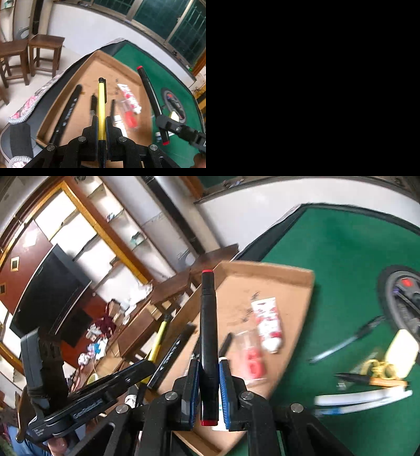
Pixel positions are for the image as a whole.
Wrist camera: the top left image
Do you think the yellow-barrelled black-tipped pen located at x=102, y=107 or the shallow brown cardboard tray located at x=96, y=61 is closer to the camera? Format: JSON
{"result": "yellow-barrelled black-tipped pen"}

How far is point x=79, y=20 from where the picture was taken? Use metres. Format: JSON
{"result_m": 1.358}

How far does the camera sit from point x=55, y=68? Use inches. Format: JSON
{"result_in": 41.1}

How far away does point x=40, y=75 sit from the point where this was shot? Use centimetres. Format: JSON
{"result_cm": 112.4}

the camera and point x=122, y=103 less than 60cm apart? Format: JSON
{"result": true}

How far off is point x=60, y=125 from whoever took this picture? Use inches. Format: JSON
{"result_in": 5.8}

